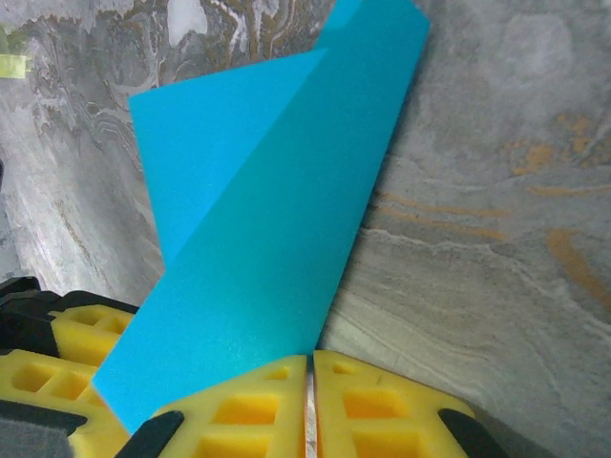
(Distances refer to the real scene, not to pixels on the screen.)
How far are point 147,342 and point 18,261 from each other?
60.8 centimetres

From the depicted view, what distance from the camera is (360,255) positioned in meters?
0.078

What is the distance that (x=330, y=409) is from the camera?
64 millimetres

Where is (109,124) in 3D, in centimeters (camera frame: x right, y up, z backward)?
(-8.6, 4.6, -16.2)

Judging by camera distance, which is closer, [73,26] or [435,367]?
[435,367]

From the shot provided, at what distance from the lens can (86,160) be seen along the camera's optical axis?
0.195 m

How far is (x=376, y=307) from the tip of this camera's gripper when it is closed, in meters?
0.028

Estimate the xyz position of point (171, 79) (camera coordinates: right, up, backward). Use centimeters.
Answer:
(-4.2, 4.7, -11.6)

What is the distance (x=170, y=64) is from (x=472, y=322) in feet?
0.359

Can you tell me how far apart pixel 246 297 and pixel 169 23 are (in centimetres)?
8.5

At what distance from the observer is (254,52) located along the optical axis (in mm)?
86

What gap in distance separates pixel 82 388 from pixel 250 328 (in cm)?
7.1

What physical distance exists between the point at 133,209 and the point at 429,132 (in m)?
0.140

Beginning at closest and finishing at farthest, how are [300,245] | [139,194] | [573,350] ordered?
[573,350]
[300,245]
[139,194]

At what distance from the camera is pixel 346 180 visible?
7.0 cm

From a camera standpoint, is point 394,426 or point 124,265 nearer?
point 394,426

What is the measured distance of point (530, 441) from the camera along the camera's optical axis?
0.199ft

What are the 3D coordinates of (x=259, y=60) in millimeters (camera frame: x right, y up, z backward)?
(-11, 39, -86)

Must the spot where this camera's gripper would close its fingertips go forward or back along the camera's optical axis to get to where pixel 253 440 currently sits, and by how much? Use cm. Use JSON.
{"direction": "back", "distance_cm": 3.5}

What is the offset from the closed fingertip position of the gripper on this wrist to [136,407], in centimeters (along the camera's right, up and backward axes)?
(-4.5, -1.1, -0.3)

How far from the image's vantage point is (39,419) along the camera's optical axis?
0.099 meters

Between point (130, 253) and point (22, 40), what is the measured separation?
6.72 inches

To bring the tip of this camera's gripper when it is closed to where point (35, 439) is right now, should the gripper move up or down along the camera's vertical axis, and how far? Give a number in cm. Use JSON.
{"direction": "down", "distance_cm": 2.0}

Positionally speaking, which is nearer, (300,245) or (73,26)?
(300,245)

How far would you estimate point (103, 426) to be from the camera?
0.334 ft

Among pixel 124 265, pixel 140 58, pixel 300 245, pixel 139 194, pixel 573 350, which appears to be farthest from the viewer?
pixel 124 265

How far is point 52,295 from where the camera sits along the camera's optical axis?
0.495 ft
